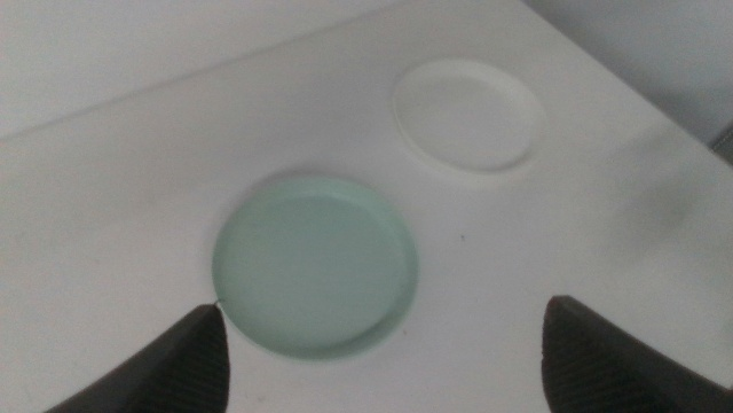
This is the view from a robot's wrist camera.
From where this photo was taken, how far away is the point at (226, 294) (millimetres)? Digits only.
461

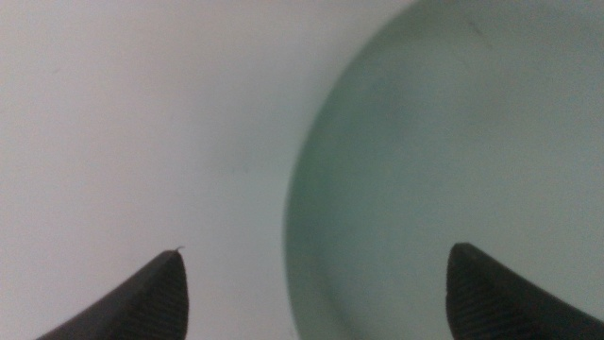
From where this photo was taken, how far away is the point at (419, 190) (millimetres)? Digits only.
174

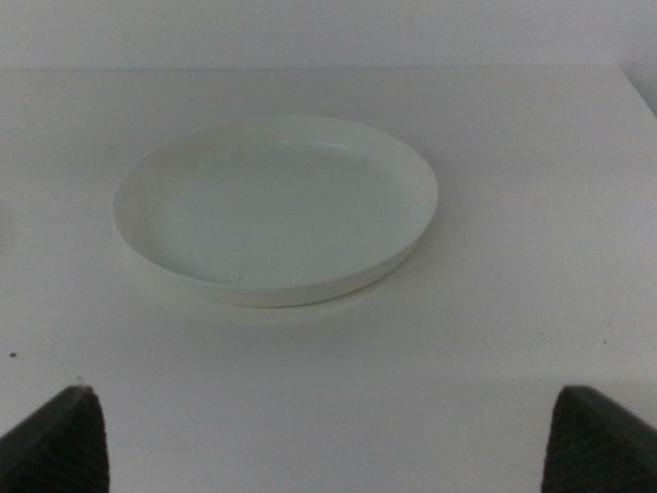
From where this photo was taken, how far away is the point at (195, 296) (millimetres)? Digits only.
362

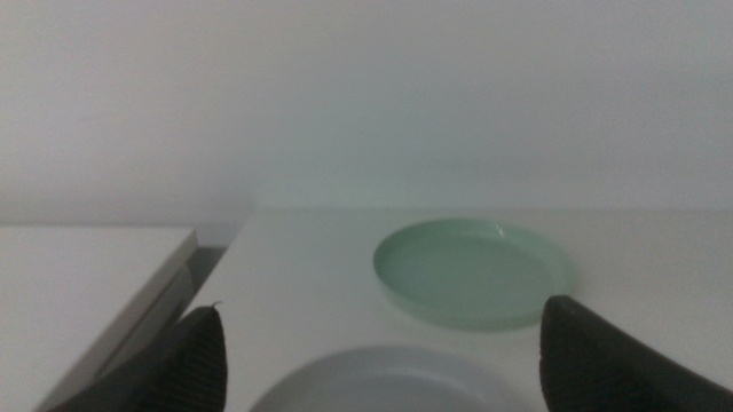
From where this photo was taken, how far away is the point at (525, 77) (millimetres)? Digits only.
581

